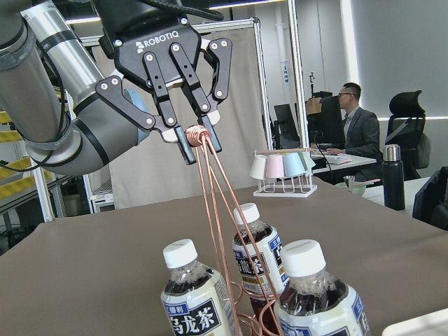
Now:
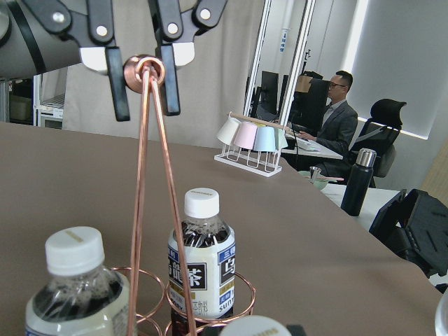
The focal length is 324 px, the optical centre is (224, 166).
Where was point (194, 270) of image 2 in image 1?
[256, 260]
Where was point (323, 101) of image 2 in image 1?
[339, 115]
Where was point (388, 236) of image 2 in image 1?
[432, 216]
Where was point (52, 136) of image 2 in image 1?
[112, 216]
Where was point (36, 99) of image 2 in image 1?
[89, 191]
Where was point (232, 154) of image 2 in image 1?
[268, 187]
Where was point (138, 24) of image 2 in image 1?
hidden
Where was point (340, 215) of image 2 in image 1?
[384, 211]
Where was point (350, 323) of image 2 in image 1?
[409, 292]
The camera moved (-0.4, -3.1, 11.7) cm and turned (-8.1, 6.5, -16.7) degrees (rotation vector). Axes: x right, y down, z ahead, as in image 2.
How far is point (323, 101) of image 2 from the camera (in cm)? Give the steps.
In image 1: (339, 115)
Lens distortion: small
With the camera's turn undone = (339, 115) rotated by (8.1, -6.5, 16.7) degrees = (318, 100)
Parallax in x = 318 - 323 = -5 px, too small to triangulate
Depth by eye: about 205.4 cm
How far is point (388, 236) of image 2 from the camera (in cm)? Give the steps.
In image 1: (432, 216)
Lens distortion: small
With the camera's turn undone = (432, 216) rotated by (8.1, -6.5, 16.7) degrees = (365, 217)
Parallax in x = 365 - 388 = -23 px
Pixels from centre = 365 - 224 = 141 px
Depth = (focal length * move right - pixels from centre * move ahead) / parallax = (324 * (-0.4) - 141 * 11.7) / (-23) = (-129.6 - 1649.7) / (-23) = -1779.3 / (-23) = 77.4 cm
